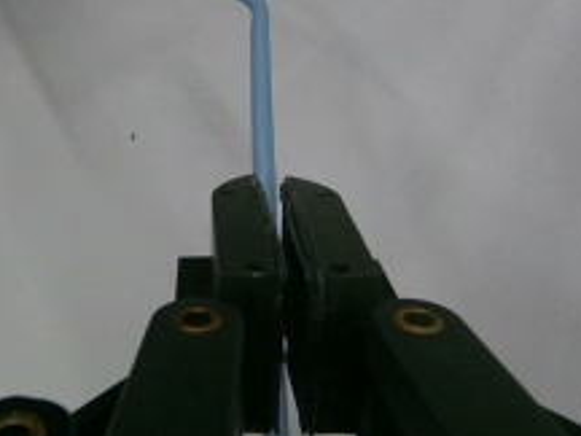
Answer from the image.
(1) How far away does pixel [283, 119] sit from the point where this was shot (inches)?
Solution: roughly 7.4 inches
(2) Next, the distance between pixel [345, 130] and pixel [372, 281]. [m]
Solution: roughly 0.113 metres
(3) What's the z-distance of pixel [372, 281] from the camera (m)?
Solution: roughly 0.078 metres
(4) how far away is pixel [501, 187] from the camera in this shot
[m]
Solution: roughly 0.175 metres
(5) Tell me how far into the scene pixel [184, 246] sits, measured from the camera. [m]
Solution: roughly 0.173 metres
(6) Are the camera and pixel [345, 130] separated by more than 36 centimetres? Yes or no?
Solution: no
